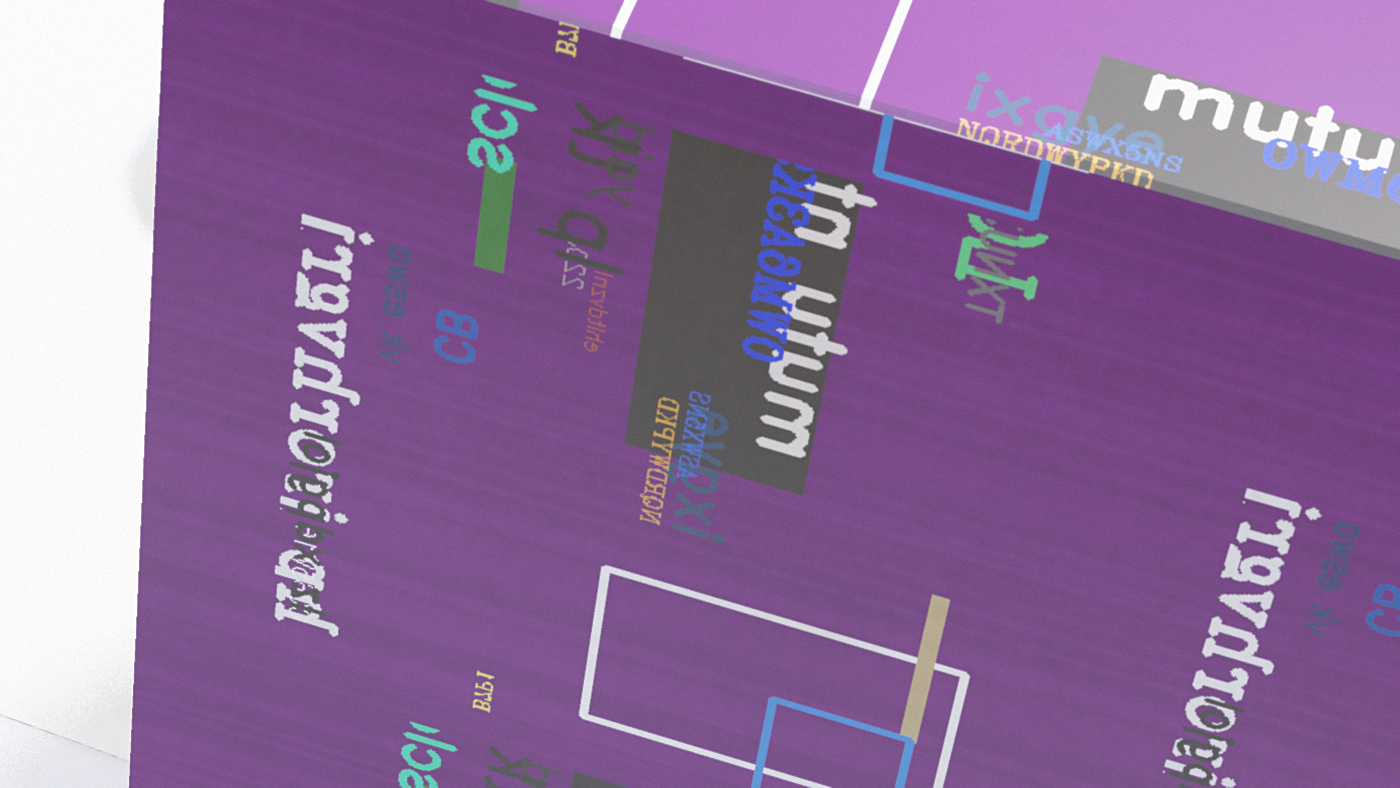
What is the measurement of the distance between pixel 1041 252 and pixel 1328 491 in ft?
0.149

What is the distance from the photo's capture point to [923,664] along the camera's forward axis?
1.904 feet

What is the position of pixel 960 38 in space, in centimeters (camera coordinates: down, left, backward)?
(-4.0, -2.9, -52.9)

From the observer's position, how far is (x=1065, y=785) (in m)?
0.589

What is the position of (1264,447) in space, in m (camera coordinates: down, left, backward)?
(0.006, -0.065, -0.538)

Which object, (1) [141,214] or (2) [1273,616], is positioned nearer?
(2) [1273,616]

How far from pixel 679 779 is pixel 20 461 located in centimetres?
30.1

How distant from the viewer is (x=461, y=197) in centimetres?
54.7

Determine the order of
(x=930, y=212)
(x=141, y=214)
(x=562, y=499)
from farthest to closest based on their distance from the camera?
(x=141, y=214) > (x=562, y=499) > (x=930, y=212)

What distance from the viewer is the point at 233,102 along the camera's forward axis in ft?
1.795

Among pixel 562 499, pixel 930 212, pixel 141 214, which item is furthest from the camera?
pixel 141 214

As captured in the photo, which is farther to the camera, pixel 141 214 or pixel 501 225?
pixel 141 214

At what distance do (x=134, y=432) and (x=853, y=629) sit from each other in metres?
0.335

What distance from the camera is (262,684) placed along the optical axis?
2.034 ft

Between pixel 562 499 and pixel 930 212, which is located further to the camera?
pixel 562 499

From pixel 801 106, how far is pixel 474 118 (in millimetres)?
40

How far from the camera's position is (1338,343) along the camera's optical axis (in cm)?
52.4

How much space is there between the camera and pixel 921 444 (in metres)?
0.554

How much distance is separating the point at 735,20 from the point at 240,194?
2.71 inches

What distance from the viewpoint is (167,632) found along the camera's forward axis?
618 mm

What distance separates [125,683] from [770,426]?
0.313 metres

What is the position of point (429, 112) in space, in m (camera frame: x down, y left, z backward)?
(-0.032, 0.031, -0.539)

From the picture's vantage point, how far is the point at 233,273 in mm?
567
